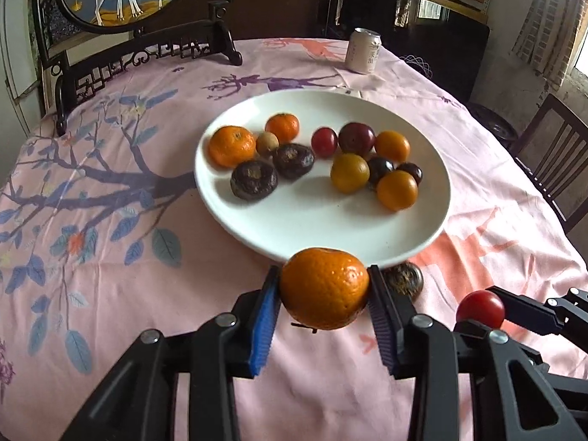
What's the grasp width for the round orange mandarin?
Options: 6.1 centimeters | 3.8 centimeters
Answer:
3.8 centimeters
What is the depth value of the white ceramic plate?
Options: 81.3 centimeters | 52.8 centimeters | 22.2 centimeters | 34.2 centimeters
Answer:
22.2 centimeters
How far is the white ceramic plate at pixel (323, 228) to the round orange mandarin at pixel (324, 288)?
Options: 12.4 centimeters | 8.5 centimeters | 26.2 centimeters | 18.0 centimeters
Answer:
12.4 centimeters
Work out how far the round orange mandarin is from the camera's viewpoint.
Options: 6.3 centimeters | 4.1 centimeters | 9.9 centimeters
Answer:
9.9 centimeters
